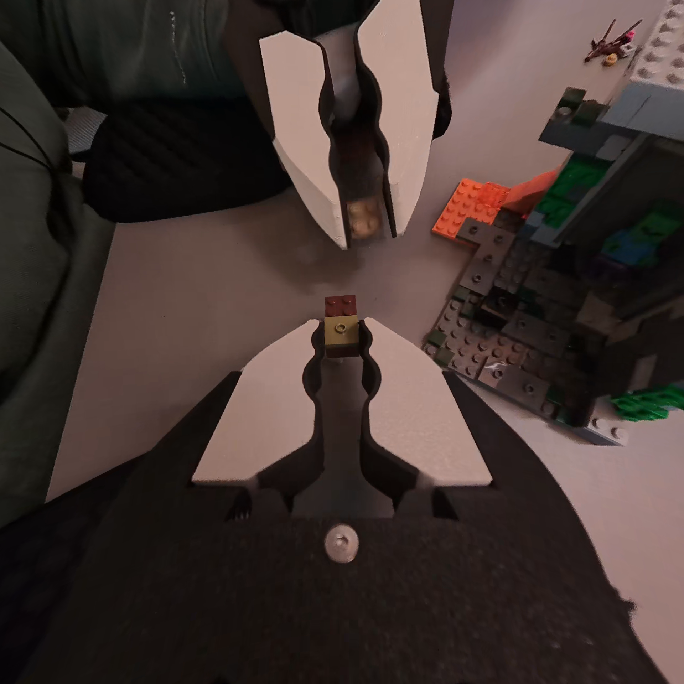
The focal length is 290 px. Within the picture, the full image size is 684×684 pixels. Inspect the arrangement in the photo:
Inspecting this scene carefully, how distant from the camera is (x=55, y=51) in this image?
0.236m

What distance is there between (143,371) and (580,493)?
25.4 cm

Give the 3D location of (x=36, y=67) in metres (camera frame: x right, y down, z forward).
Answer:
(-0.253, -0.228, 0.238)

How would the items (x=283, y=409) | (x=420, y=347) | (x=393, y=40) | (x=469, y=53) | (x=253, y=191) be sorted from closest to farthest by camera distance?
(x=283, y=409)
(x=393, y=40)
(x=420, y=347)
(x=253, y=191)
(x=469, y=53)

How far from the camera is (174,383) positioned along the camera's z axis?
0.182m

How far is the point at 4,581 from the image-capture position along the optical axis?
0.138m

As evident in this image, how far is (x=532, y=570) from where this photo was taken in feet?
0.153

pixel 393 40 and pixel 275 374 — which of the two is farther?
pixel 393 40

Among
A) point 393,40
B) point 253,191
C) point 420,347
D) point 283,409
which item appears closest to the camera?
point 283,409

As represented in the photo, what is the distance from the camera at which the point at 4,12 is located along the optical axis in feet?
0.676

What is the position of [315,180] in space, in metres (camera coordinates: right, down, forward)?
(-0.012, -0.071, 0.126)

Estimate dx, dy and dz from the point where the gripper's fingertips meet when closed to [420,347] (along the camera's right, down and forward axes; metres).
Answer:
(0.046, 0.012, 0.026)

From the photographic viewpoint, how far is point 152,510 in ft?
0.190

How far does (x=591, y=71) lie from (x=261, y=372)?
0.336 metres

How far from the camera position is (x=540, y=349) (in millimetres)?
156

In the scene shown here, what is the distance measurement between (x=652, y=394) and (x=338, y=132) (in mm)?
240

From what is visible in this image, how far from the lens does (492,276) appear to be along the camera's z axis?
172 millimetres

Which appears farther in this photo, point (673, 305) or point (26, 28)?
point (26, 28)

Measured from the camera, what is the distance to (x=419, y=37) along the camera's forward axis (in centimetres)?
11.5

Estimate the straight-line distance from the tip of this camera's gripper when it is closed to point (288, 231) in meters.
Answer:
0.105

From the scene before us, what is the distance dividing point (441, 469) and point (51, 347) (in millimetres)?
237

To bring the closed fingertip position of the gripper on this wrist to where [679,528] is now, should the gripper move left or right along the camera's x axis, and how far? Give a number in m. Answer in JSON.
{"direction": "right", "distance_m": 0.152}

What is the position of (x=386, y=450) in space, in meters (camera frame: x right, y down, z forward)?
(0.011, 0.026, 0.069)

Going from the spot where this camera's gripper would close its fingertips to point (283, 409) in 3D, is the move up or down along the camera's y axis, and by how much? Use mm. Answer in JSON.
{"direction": "down", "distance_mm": 28}

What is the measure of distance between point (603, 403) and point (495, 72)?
0.269m

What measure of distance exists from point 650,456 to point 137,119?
16.30 inches

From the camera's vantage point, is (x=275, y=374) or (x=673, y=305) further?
(x=673, y=305)
